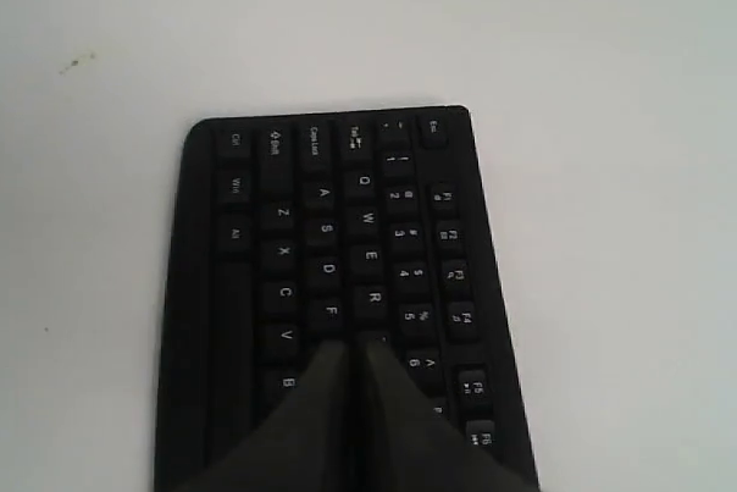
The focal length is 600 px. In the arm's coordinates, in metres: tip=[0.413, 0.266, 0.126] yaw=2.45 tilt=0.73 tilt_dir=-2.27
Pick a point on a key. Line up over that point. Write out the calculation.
Key: at (461, 314)
Going straight down, the gripper lands at: (339, 447)
Gap right in the picture ≈ 0.050 m
Gap up in the picture ≈ 0.053 m
Picture right, in the arm's axes = (cos(yaw), sin(yaw)) = (cos(2.45), sin(2.45)) = (-0.770, 0.638)
Picture up, in the arm's axes = (-sin(yaw), cos(yaw)) = (-0.638, -0.770)
Move = gap right × picture right + gap up × picture up = 0.050 × (-0.770, 0.638) + 0.053 × (-0.638, -0.770) = (-0.072, -0.009) m
Goal = tip + move = (0.413, 0.266) + (-0.072, -0.009) = (0.341, 0.257) m
Distance to move = √((-0.072)² + (-0.009)²) = 0.073 m
Lined up to begin with (within 0.02 m)? 0.073 ≥ 0.02, so no
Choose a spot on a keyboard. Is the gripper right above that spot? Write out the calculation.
Keyboard: at (334, 225)
Going straight down, the gripper lands at: (339, 447)
Gap right in the picture ≈ -0.004 m
Gap up in the picture ≈ 0.093 m
Picture right, in the arm's axes = (cos(yaw), sin(yaw)) = (cos(2.45), sin(2.45)) = (-0.770, 0.638)
Picture up, in the arm's axes = (-sin(yaw), cos(yaw)) = (-0.638, -0.770)
Move = gap right × picture right + gap up × picture up = -0.004 × (-0.770, 0.638) + 0.093 × (-0.638, -0.770) = (-0.056, -0.074) m
Goal = tip + move = (0.413, 0.266) + (-0.056, -0.074) = (0.357, 0.192) m
Distance to move = √((-0.056)² + (-0.074)²) = 0.093 m
Lined up (within 0.02 m)? 0.093 ≥ 0.02, so no
